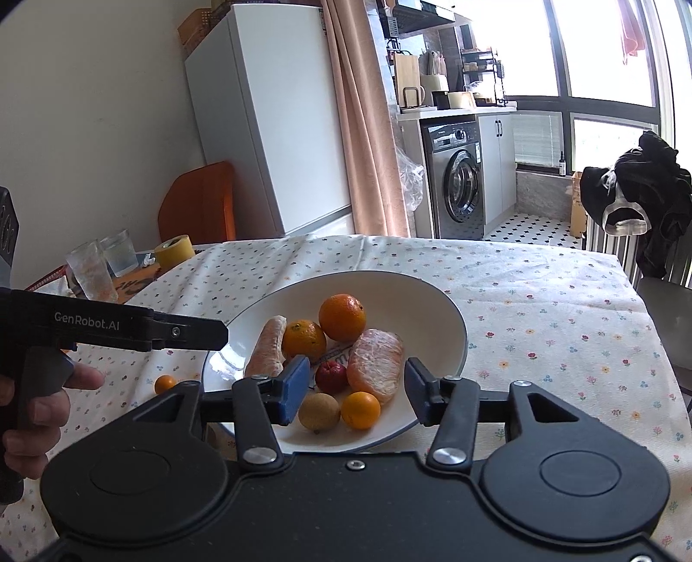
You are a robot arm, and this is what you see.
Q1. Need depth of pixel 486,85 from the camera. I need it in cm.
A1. Roughly 211.6 cm.

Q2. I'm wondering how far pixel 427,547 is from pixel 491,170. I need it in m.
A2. Roughly 2.337 m.

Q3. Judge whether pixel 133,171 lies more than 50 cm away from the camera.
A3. Yes.

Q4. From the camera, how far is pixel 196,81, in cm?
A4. Roughly 105.4 cm.

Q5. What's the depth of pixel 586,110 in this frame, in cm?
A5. Roughly 169.8 cm.

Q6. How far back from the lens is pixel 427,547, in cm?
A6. Roughly 3.5 cm.

